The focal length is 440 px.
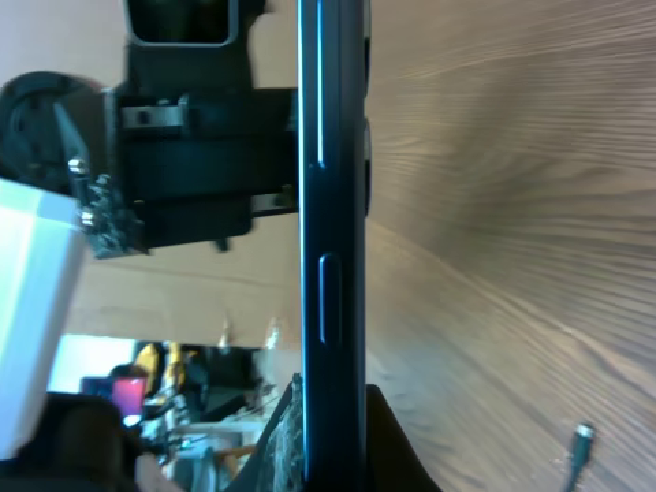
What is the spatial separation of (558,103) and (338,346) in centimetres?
37.5

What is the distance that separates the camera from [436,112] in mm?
521

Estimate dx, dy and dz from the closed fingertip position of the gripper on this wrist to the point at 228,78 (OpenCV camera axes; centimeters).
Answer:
(-4.8, -10.8, 10.2)

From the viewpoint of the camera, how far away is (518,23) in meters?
0.413

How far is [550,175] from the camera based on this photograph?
1.165 ft

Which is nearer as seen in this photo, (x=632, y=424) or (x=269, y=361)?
(x=632, y=424)

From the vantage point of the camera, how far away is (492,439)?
37.4 cm

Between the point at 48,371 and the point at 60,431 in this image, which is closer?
the point at 48,371

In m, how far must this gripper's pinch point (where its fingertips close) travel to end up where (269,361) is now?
0.957

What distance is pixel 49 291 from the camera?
0.871ft

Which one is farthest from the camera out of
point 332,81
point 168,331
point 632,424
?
point 168,331

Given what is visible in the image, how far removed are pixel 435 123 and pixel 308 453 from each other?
507mm

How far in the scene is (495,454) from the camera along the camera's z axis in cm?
37.0

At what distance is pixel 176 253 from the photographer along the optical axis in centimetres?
92.6

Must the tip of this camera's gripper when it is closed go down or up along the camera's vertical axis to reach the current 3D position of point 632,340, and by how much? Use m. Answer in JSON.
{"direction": "down", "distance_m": 0.027}

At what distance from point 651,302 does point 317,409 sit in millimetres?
291

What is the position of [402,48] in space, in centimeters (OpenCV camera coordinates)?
(10.7, -28.2, 62.5)

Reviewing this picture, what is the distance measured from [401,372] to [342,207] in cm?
49.0

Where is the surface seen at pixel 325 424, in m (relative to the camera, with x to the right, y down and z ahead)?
(0.000, 0.025, 0.063)

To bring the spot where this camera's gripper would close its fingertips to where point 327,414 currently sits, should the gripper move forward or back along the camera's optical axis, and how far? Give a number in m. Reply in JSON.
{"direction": "back", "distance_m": 0.031}

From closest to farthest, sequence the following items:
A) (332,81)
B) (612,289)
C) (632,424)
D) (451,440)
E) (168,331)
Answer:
(332,81)
(632,424)
(612,289)
(451,440)
(168,331)

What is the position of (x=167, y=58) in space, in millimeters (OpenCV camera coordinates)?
(-68, -80, 191)

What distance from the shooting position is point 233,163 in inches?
8.22

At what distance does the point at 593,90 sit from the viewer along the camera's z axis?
32.8 centimetres

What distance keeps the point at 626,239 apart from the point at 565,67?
6.23 inches

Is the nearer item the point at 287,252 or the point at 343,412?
the point at 343,412

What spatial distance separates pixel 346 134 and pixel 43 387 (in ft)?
1.009
